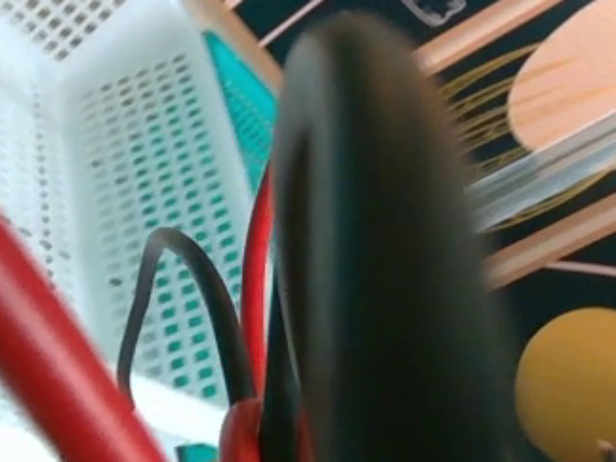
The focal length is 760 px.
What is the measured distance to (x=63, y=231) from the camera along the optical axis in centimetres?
44.2

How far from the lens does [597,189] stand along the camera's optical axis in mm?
900

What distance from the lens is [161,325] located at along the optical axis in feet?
1.352

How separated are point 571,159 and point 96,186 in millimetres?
623

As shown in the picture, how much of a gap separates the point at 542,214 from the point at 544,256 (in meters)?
0.055

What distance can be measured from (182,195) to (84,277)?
0.248 ft

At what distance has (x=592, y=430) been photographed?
796 mm

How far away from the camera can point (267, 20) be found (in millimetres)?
653

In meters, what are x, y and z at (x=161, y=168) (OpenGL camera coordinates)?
(-0.092, 0.039, -0.469)

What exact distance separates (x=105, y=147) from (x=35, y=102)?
0.056m

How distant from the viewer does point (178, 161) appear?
469 mm

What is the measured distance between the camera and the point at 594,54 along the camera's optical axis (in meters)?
0.804

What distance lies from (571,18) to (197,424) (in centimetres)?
62.9

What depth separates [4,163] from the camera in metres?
0.421

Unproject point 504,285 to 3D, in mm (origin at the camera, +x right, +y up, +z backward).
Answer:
(231, -64, -905)

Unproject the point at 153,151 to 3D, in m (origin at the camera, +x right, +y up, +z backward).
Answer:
(-0.099, 0.051, -0.478)

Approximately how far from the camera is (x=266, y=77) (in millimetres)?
704
